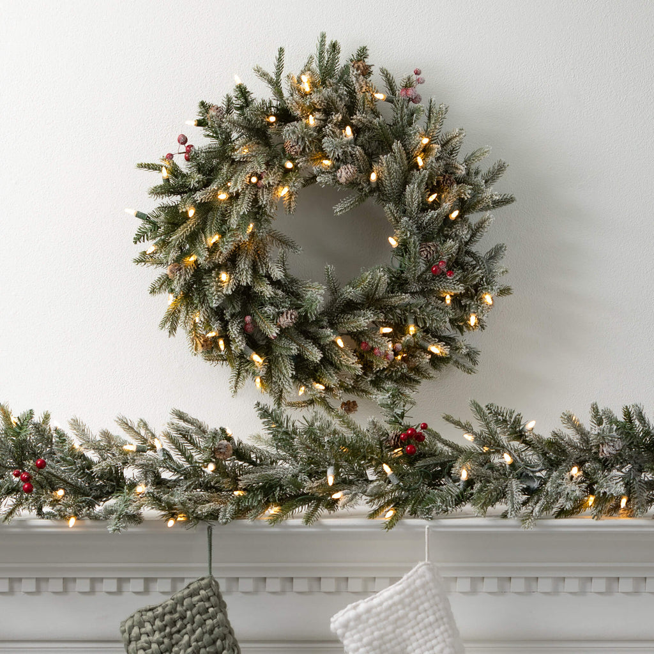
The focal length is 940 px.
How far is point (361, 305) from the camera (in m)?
1.500
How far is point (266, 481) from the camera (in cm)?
138.6
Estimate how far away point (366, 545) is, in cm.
143.4
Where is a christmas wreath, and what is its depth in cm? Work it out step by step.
Position in the image: (253, 253)
Opposite edges: (152, 193), (502, 272)
Span in pixels = √((502 - 152)² + (272 - 193)²) = 359 px
Actual span ≈ 57.0 cm
Distance from the camera = focal length · actual span / span in pixels = 940 · 57.0 / 359 = 149.2 cm
